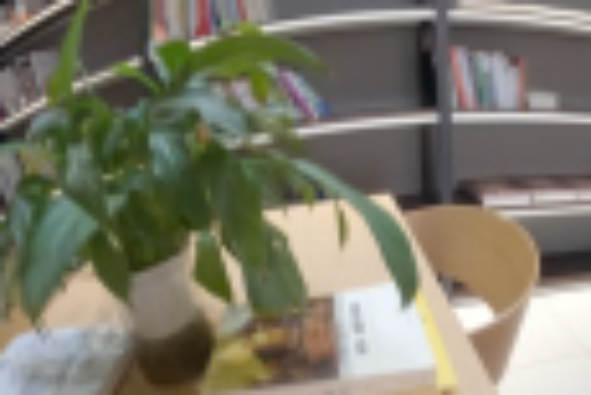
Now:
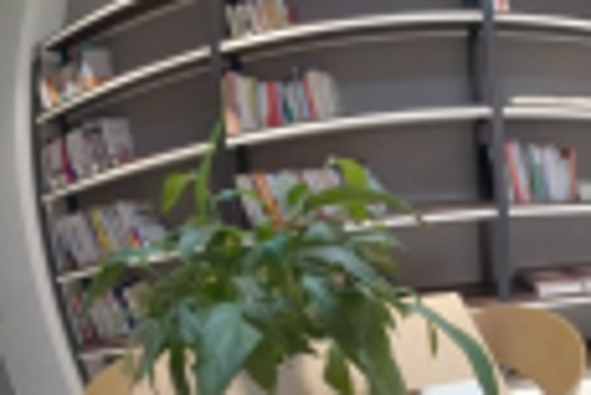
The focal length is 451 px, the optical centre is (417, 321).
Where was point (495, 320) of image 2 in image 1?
[434, 223]
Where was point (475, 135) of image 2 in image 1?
[418, 42]
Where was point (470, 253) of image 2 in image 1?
[410, 163]
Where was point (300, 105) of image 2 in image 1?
[231, 14]
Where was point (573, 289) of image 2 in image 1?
[520, 202]
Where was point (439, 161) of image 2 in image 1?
[379, 68]
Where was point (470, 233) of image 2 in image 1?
[410, 141]
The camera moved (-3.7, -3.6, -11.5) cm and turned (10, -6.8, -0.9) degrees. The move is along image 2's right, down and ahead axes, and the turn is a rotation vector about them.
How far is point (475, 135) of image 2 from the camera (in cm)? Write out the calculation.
In image 1: (418, 42)
Lens distortion: too large to triangulate
Depth ≈ 190.7 cm
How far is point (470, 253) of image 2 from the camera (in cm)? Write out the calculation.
In image 1: (410, 163)
Lens distortion: too large to triangulate
Depth ≈ 211.9 cm
